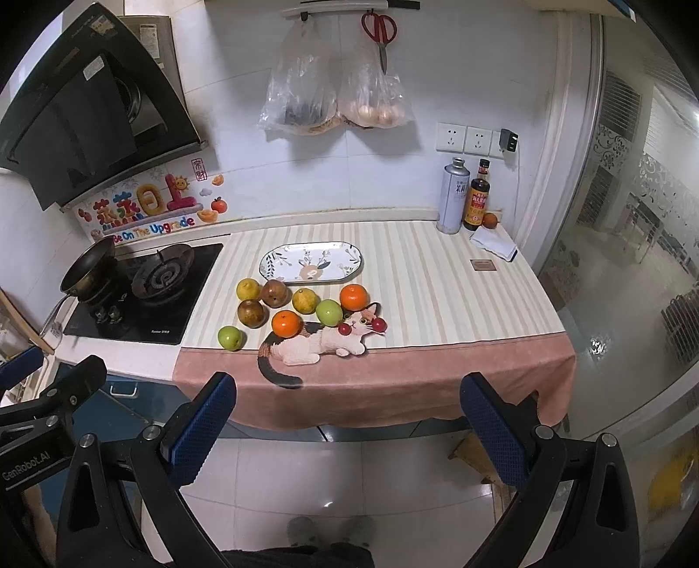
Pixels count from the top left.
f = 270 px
| the spot at pixel [165, 204] or the spot at pixel [393, 451] farther away | The spot at pixel [393, 451]. |
| measured distance the spot at pixel [205, 100] to the spot at pixel [505, 228] | 110 centimetres. |
| distance from camera to the spot at pixel [505, 228] | 87 centimetres. |
| the spot at pixel [205, 100] camera distance | 54 centimetres. |
| depth to the spot at pixel [339, 93] | 54 centimetres. |
| depth to the spot at pixel [183, 376] | 53 centimetres. |
| distance between the spot at pixel [183, 376] and the spot at pixel [393, 451] | 97 centimetres. |
